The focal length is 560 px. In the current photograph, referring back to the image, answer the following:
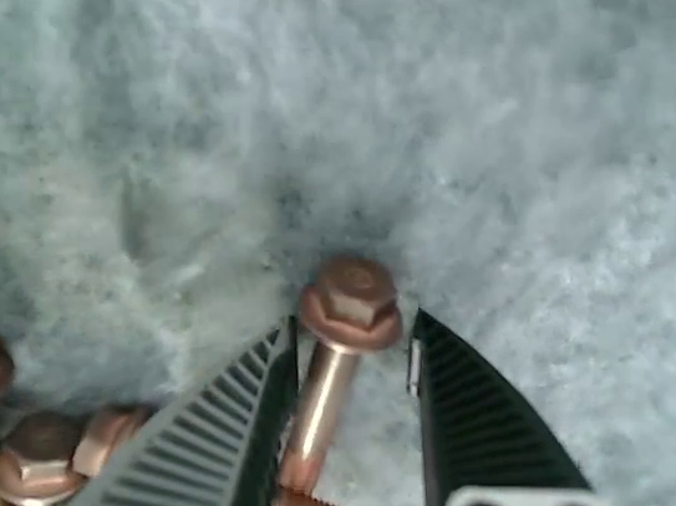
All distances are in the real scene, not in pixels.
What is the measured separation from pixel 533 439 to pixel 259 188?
0.208ft

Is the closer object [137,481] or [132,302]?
[137,481]

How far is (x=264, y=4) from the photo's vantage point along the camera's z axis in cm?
9.1

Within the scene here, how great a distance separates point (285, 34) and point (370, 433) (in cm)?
9.1

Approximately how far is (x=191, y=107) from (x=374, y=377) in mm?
69

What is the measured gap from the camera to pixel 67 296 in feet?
0.372

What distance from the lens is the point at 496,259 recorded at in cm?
11.3

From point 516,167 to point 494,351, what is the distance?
4.3 centimetres

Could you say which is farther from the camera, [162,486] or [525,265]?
[525,265]

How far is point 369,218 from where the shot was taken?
0.108 meters

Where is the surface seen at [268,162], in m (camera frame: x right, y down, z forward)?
(-0.013, -0.016, 0.102)

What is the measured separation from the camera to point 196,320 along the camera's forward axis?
0.116 meters

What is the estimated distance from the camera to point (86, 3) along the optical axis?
0.295 feet

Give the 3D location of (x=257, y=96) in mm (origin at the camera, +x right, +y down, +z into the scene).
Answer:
(-14, -27, 97)

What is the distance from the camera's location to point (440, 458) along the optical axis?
8.5 cm

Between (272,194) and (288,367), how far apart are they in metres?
0.034

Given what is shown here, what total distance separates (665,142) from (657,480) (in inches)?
3.74

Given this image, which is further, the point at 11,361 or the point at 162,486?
the point at 11,361

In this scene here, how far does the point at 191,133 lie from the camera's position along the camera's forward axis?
9.9 centimetres

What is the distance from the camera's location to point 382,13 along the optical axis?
92 mm

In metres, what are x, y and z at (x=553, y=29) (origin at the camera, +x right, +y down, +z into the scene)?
(0.036, -0.037, 0.094)
